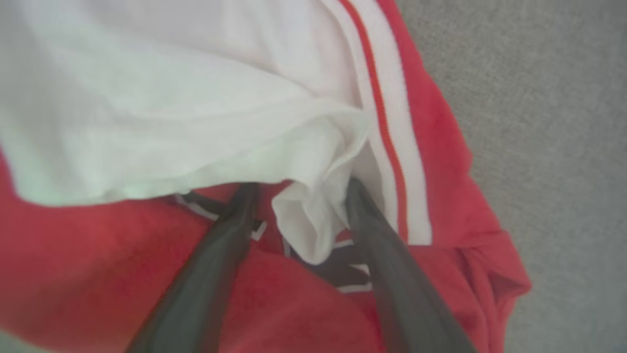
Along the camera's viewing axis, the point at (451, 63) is 9.2 centimeters out.
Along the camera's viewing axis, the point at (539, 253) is 10.8 centimeters out.
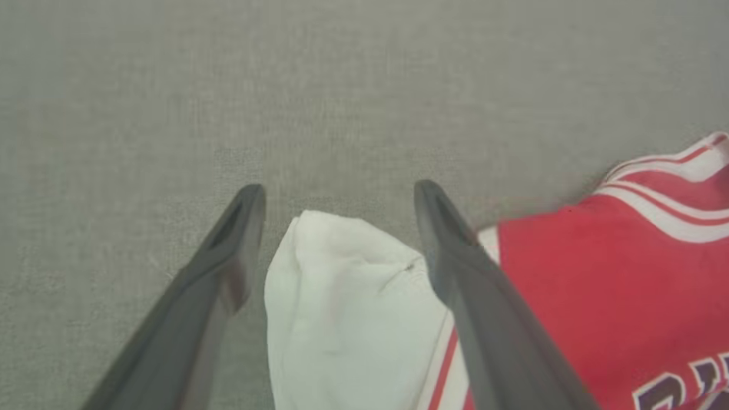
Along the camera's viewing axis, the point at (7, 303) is 20.0 centimeters out.
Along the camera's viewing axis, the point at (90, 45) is 27.7 centimeters out.
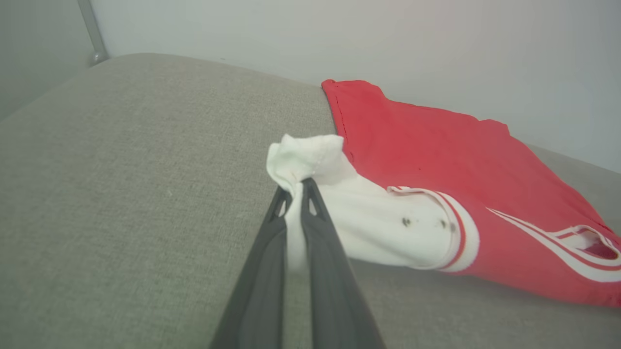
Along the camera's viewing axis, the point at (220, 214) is 18.0 centimeters out.
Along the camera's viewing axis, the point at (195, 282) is 14.7 centimeters out.
